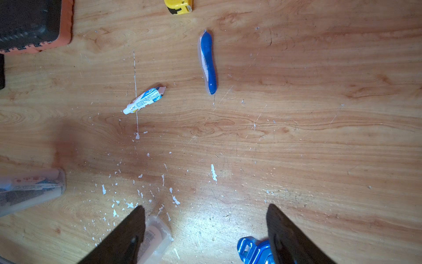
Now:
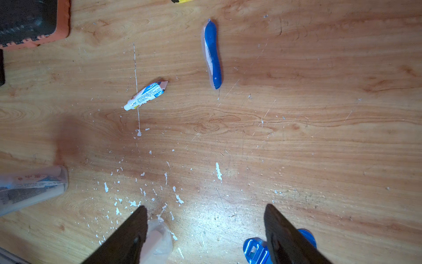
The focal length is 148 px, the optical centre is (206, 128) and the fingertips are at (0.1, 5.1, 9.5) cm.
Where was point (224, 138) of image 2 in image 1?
[219, 141]
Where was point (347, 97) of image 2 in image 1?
[331, 103]
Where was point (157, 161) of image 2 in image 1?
[154, 163]
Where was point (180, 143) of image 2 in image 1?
[177, 145]
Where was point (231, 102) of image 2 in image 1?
[225, 107]
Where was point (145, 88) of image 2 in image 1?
[144, 93]
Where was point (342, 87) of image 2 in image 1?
[327, 93]
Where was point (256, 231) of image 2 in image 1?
[250, 230]
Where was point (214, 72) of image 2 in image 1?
[209, 79]
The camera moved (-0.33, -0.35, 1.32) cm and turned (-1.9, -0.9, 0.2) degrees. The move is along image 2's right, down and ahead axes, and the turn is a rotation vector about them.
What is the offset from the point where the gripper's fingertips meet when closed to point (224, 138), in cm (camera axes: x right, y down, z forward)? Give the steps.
In image 1: (219, 141)
Lens distortion: small
Without the rotation = (219, 141) rotated by (1.9, 0.9, -0.2) degrees = (221, 136)
Shift in x = 221 − 224 = -3 px, too small to triangulate
Estimated depth ≈ 24.8 cm
Right of the camera = (x − centre x) × depth / focal length = (224 − 206) × 24.8 / 148 = 3.0 cm
Down from the camera = (y − centre y) × depth / focal length = (138 − 128) × 24.8 / 148 = 1.7 cm
From the fingertips = (right, down, depth) − fingertips = (3.0, 1.7, 24.8) − (0.1, 5.1, 9.5) = (2.9, -3.4, 15.3) cm
Between the fingers? no
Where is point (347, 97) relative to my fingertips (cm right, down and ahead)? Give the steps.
In image 1: (331, 103)
Lens distortion: small, but non-square pixels can throw off triangulation
Estimated depth ≈ 20.0 cm
Right of the camera ≈ 19.2 cm
Down from the camera ≈ -3.9 cm
From the fingertips = (right, down, depth) − fingertips = (19.2, -3.9, 20.0) − (0.1, 5.1, 9.5) = (19.1, -9.0, 10.5) cm
Between the fingers? no
